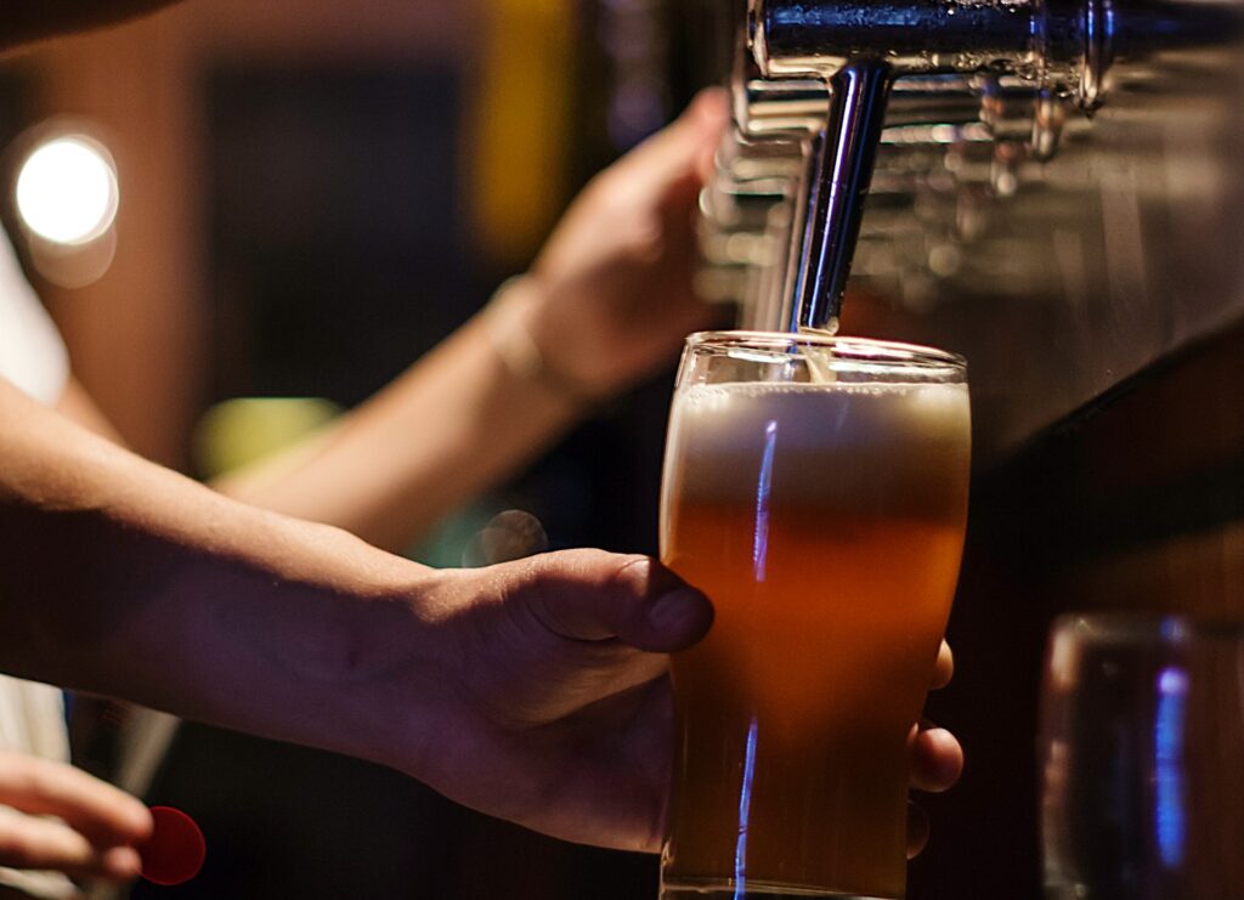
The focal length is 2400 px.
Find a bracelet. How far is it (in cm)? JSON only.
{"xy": [526, 346], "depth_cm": 111.3}
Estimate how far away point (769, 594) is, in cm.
60.5
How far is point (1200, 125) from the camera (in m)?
0.62
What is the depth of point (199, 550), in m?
0.64
